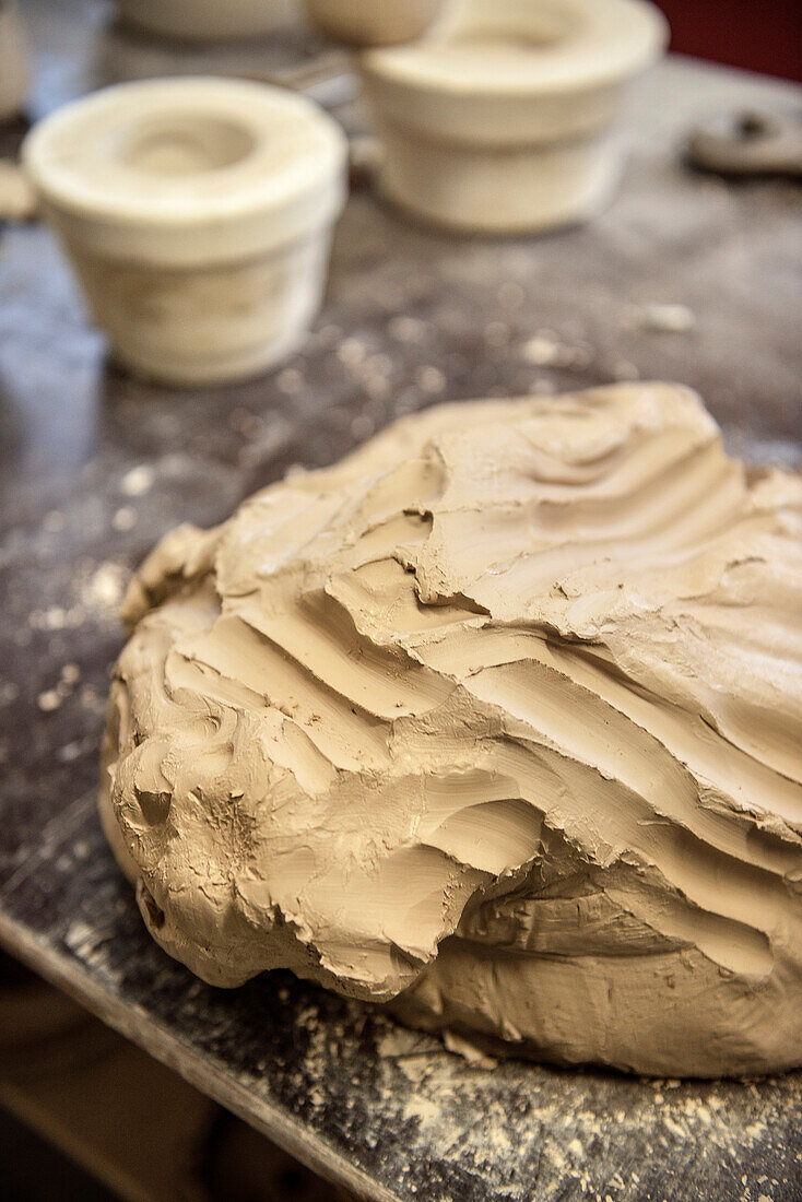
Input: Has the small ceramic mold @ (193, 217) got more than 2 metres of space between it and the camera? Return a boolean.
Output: false
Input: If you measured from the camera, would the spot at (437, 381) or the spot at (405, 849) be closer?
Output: the spot at (405, 849)
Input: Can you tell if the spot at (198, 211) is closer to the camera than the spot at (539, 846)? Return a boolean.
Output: false
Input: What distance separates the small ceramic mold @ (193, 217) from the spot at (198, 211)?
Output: 0.004 metres
